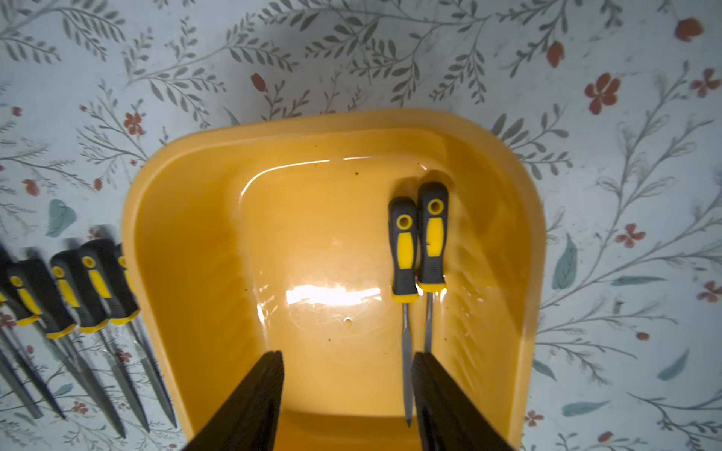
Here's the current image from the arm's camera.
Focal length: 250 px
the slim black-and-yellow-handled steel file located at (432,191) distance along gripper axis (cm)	6.7
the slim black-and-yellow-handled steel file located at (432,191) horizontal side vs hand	right
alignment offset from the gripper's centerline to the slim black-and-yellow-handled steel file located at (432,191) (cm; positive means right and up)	[4.3, 4.0]
